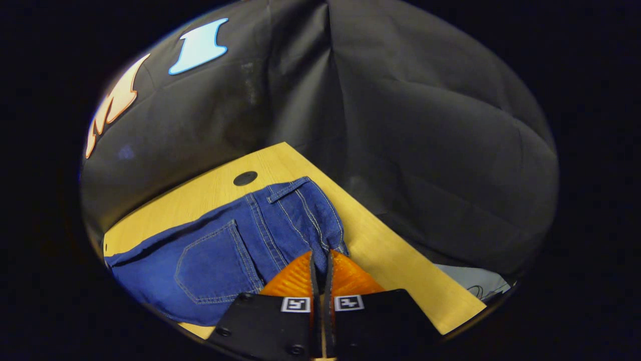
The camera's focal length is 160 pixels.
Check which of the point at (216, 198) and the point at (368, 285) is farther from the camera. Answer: The point at (216, 198).
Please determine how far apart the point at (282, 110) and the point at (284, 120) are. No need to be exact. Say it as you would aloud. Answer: Thirty-nine millimetres.
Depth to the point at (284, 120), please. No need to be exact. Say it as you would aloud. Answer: Four hundred sixty-three millimetres.
